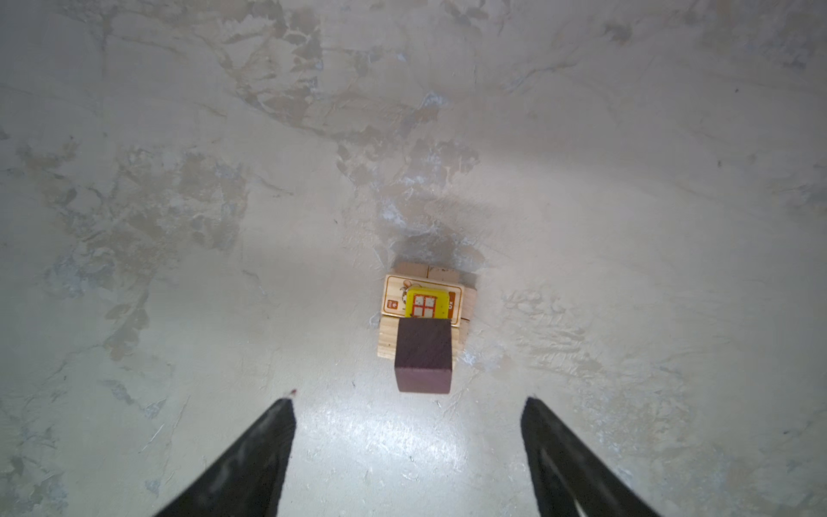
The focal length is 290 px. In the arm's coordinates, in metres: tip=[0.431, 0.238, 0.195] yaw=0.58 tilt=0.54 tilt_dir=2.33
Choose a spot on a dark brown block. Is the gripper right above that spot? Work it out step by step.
Dark brown block: pixel (423, 336)
Where the gripper would land: (417, 366)
Error right in the picture ≈ 0.003 m
Error up in the picture ≈ 0.011 m
Picture right, in the arm's axes = (cos(yaw), sin(yaw)) = (cos(0.58), sin(0.58)) = (0.836, 0.548)
Picture up, in the arm's axes = (-sin(yaw), cos(yaw)) = (-0.548, 0.836)
Move = error right × picture right + error up × picture up = 0.003 × (0.836, 0.548) + 0.011 × (-0.548, 0.836) = (-0.004, 0.011) m
New position = tip + move = (0.431, 0.238) + (-0.004, 0.011) = (0.427, 0.249) m
Distance to move = √((-0.004)² + 0.011²) = 0.012 m
Lined up (within 0.02 m)? 0.012 < 0.02, so yes
